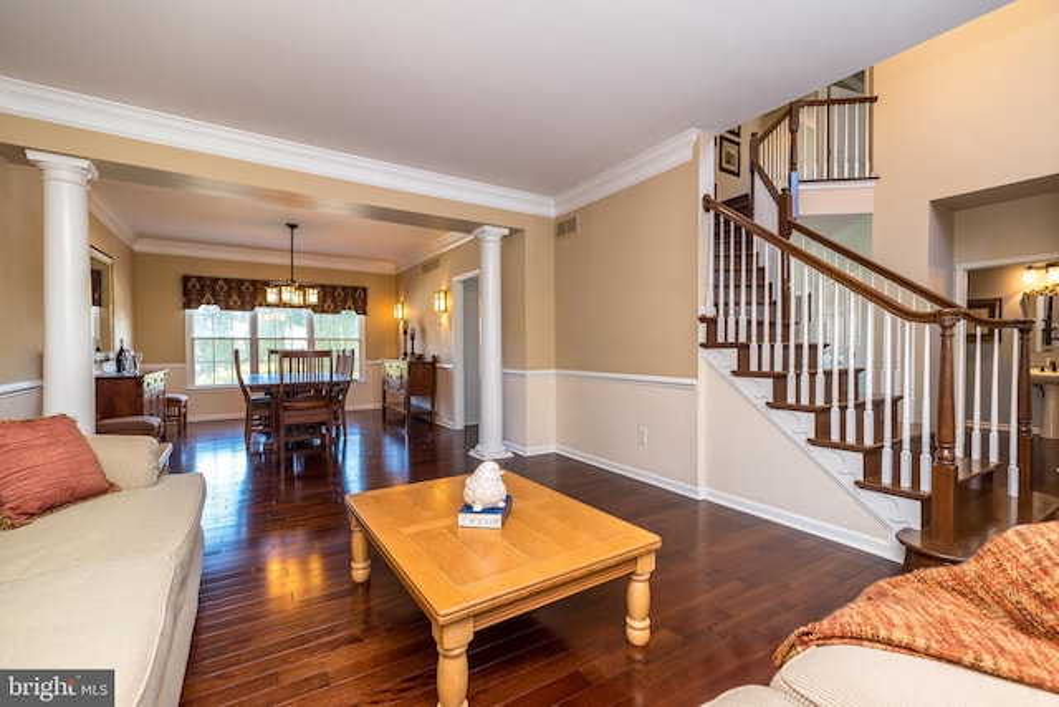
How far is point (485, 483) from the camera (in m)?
1.837
